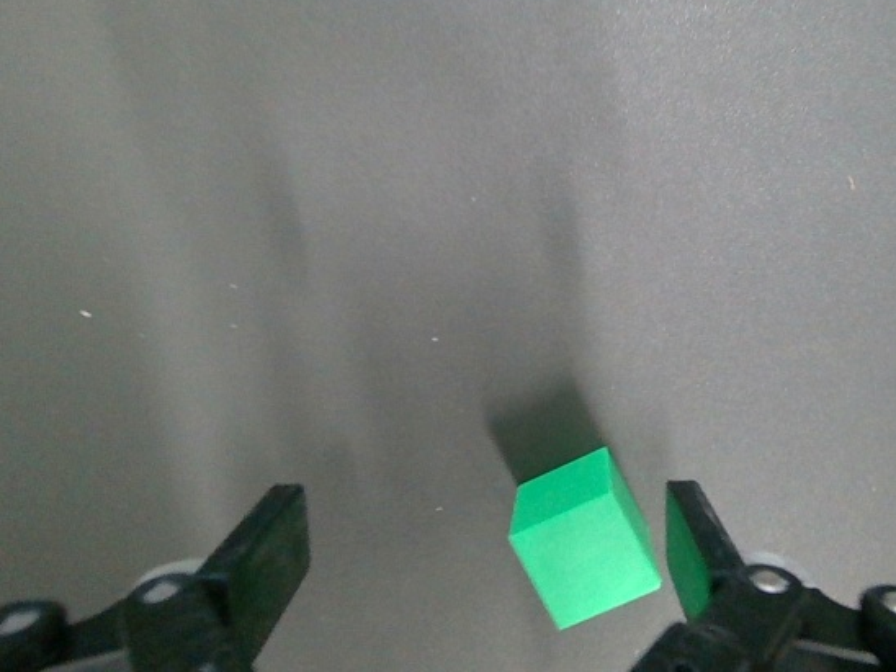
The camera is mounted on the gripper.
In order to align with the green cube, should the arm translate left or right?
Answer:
right
